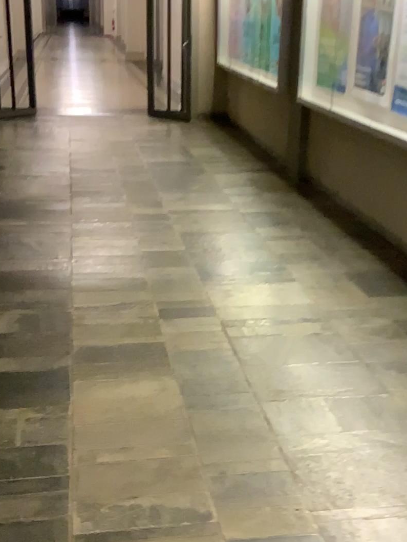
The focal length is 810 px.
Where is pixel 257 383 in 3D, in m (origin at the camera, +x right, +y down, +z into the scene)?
(0.23, 0.49, 3.48)

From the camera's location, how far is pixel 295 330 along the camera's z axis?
4035 mm

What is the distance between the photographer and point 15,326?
4022 mm

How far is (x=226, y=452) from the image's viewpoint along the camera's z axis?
2936 mm

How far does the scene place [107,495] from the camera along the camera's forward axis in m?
2.67

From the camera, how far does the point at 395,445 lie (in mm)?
3005

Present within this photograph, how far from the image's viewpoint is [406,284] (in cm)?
475

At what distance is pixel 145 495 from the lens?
8.76 ft

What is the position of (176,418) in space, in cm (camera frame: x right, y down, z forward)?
(-11, 58, 318)

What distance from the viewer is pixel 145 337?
3.92 meters

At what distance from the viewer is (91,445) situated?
2.97 meters
